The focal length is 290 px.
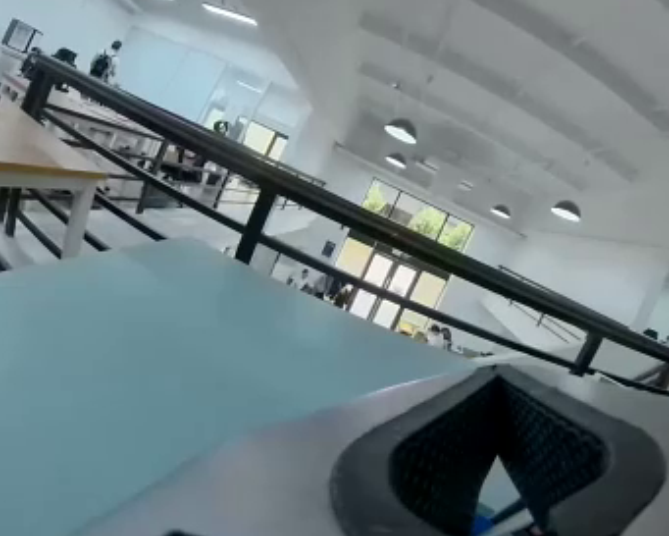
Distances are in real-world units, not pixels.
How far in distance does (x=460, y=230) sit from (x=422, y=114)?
8.397ft

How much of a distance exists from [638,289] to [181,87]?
8529 mm

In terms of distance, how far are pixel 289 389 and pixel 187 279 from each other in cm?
32.2

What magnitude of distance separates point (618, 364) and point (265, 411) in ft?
13.356

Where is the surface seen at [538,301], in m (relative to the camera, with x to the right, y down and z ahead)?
(0.708, 0.141, 0.881)

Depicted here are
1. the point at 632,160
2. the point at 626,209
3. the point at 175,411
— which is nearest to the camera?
the point at 175,411

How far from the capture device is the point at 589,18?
1.538 metres

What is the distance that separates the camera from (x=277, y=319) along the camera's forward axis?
62.5 centimetres

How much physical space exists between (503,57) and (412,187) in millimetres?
3251

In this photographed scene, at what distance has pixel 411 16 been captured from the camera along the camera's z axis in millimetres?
2980

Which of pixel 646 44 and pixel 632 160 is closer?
pixel 646 44

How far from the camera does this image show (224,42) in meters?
4.443

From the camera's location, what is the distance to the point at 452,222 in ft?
19.005

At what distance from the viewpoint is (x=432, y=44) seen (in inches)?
130.23

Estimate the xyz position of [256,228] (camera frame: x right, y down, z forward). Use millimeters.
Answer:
(-262, -126, 1003)

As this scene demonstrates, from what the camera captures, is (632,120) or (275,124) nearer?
(632,120)

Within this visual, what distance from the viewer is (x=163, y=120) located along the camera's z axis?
982 millimetres

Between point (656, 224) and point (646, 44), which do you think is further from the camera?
point (656, 224)

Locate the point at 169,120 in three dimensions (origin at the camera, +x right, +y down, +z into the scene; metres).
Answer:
(-0.621, -0.497, 0.981)

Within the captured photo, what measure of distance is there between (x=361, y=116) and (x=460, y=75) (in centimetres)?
256.6

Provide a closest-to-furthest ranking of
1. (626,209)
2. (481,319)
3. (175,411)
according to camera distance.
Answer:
(175,411) → (626,209) → (481,319)

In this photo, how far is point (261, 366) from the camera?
0.461m

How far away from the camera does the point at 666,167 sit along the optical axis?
2457mm
